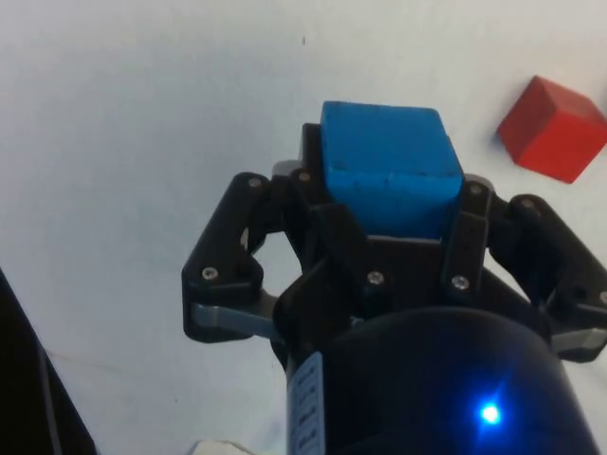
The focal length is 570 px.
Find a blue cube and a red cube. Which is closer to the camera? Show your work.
Blue cube: at (389, 163), depth ≈ 18.2 cm
Red cube: at (554, 141), depth ≈ 39.7 cm
Comparison: 18.2 < 39.7
Closer: blue cube
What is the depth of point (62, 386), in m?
0.671
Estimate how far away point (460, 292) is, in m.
0.134
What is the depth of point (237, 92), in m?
0.428
